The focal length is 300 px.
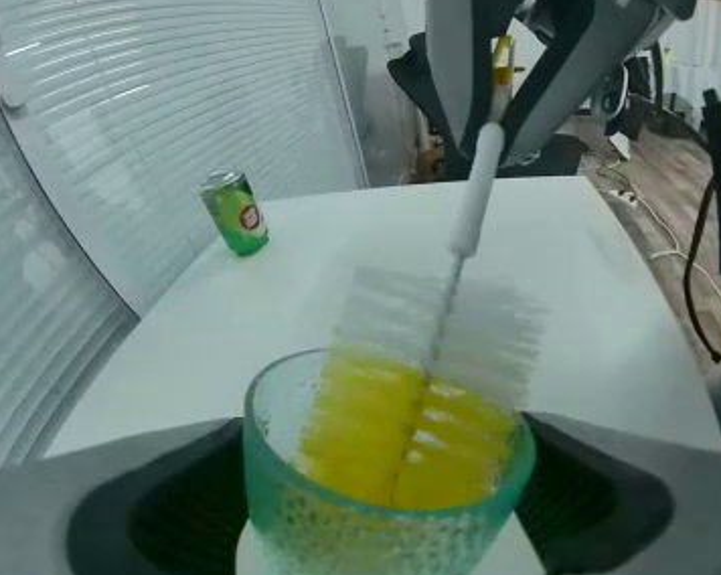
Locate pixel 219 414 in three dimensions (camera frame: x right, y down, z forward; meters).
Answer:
(-0.123, 0.111, 0.248)

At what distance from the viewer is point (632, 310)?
0.215m

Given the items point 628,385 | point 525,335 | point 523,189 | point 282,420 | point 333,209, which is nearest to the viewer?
point 282,420

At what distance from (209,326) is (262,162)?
0.530 meters

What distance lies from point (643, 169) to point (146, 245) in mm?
3056

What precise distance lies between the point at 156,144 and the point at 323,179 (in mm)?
648

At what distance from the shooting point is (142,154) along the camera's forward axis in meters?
0.420

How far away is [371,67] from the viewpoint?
4.945ft

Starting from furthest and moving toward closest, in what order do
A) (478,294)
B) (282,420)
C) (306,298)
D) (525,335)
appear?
(306,298), (478,294), (525,335), (282,420)

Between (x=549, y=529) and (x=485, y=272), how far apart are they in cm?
25.6

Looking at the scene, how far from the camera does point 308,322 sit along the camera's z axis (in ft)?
1.006

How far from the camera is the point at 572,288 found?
253 millimetres

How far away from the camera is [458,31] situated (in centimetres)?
9.5

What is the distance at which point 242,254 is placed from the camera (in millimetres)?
436

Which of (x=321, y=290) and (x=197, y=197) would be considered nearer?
(x=321, y=290)

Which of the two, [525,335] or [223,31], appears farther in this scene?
[223,31]

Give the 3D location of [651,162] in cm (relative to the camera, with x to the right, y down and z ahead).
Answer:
(243.4, -103.1, 180.6)

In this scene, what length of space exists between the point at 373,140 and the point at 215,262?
55.77 inches

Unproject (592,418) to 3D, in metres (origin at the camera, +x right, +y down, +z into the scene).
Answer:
(0.156, 0.092, 0.167)

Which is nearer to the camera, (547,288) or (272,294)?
(547,288)

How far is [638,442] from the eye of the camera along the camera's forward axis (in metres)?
0.058

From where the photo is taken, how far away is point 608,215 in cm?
31.4

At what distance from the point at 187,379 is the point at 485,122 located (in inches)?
12.91
